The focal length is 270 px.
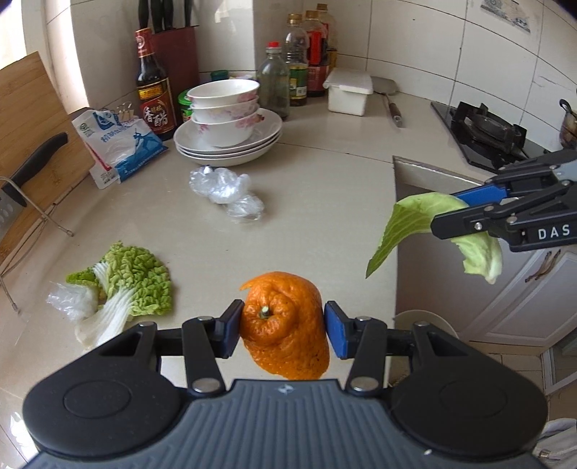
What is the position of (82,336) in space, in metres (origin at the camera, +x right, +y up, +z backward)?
(-0.195, -0.090, -0.193)

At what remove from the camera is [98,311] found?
216 millimetres

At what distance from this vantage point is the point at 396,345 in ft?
0.29

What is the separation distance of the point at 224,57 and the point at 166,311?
1.771 feet

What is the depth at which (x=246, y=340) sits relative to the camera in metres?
0.13

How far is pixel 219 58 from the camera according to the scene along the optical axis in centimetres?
49.0

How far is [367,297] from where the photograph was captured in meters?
0.25

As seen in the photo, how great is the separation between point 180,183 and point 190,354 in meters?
0.36

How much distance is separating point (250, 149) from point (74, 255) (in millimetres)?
291

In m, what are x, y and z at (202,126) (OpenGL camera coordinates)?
(-0.124, 0.173, -0.361)

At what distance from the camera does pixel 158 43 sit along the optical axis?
0.38m

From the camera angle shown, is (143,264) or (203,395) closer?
(203,395)

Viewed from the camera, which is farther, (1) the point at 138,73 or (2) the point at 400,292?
(2) the point at 400,292

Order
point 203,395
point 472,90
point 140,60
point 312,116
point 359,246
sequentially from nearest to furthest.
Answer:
point 203,395 < point 359,246 < point 140,60 < point 312,116 < point 472,90

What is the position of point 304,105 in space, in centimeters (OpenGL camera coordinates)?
(4.8, 34.5, -61.0)

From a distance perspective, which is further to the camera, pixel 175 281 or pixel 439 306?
pixel 439 306

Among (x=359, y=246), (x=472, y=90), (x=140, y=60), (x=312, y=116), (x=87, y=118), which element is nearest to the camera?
(x=359, y=246)

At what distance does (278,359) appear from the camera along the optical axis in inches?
4.86

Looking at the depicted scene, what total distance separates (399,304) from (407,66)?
32.63 inches

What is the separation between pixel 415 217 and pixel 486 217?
5.6cm

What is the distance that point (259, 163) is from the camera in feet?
1.35

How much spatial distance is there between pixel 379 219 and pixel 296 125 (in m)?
0.30

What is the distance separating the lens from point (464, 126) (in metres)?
0.57
